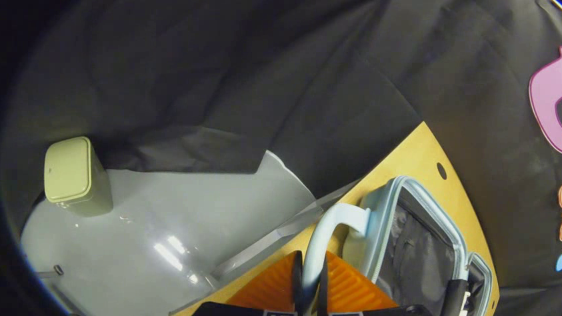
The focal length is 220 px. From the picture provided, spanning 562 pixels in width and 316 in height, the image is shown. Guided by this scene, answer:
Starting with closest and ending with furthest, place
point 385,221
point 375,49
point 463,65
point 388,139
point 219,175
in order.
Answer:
point 385,221 → point 463,65 → point 375,49 → point 388,139 → point 219,175

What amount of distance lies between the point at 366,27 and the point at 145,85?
1.951 feet

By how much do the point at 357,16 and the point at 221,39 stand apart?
0.368m

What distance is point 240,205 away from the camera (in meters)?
0.836

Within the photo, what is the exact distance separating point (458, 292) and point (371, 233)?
0.664ft

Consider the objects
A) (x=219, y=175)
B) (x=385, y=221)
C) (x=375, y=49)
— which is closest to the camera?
(x=385, y=221)

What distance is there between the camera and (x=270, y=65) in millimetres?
530

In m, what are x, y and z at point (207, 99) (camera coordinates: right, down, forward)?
(-0.213, -0.185, 0.557)

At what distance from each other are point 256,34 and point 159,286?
879 mm

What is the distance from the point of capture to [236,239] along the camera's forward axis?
0.751 metres

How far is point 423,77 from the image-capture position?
48.0 cm

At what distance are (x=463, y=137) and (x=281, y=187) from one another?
78.2 cm

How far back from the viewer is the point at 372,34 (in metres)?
0.480

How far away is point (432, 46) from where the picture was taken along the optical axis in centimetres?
40.6

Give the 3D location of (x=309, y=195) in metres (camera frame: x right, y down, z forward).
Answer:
(0.140, 0.213, 1.036)

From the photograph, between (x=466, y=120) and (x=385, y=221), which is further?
(x=466, y=120)

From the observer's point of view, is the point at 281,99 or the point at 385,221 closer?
the point at 385,221

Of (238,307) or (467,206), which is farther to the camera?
(467,206)

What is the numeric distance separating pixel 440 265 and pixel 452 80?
0.544 metres

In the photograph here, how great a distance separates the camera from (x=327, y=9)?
1.279 ft

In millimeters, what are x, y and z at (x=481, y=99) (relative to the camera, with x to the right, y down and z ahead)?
(527, -195, 361)

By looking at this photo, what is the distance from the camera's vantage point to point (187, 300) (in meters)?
0.528

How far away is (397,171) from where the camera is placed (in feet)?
1.060
